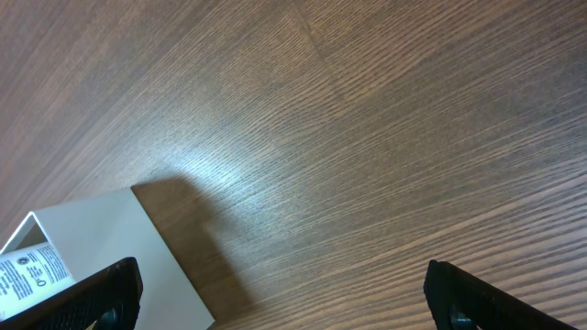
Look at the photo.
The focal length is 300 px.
Q: Is the distance from the camera to pixel (564, 305) smaller than the distance from the camera to pixel (176, 177)? Answer yes or no.
A: yes
Q: in the picture how much farther away pixel (261, 45) is than pixel (436, 16)
A: approx. 2.1 inches
Q: Given pixel (559, 144) and pixel (271, 35), return the one closer to the camera.
A: pixel (559, 144)
Q: i need the depth for pixel (354, 217)
A: approx. 10.0 inches
Q: How far off is pixel (176, 177) from pixel (271, 35)?
A: approx. 7.0 inches
Q: Pixel (559, 144) to pixel (436, 16), how far?
A: approx. 4.7 inches
